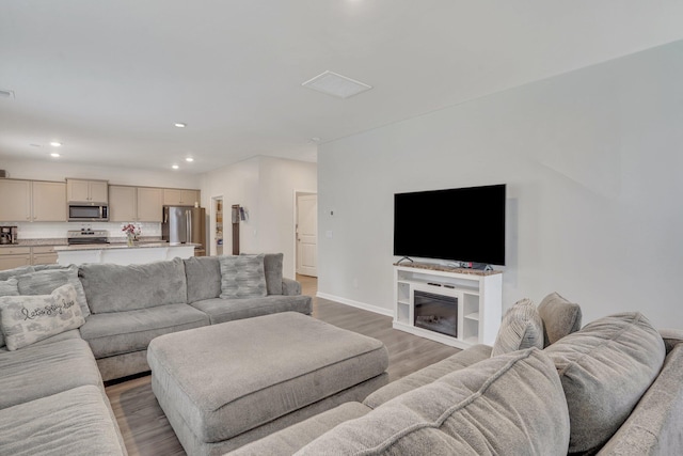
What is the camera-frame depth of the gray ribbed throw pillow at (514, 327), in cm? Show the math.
Edge pixels: (518, 300), (518, 350)
True span parallel to the image plane ≈ 19.9 cm
Apparent span = 350 - 300 = 50 px
Focal length ≈ 340 px
Depth = focal length × true span / apparent span = 340 × 19.9 / 50 = 135.3 cm
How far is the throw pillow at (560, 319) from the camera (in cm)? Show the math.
Edge pixels: (553, 292), (553, 343)
True span parallel to the image plane ≈ 23.5 cm
Apparent span = 343 - 292 = 51 px
Depth = focal length × true span / apparent span = 340 × 23.5 / 51 = 156.7 cm
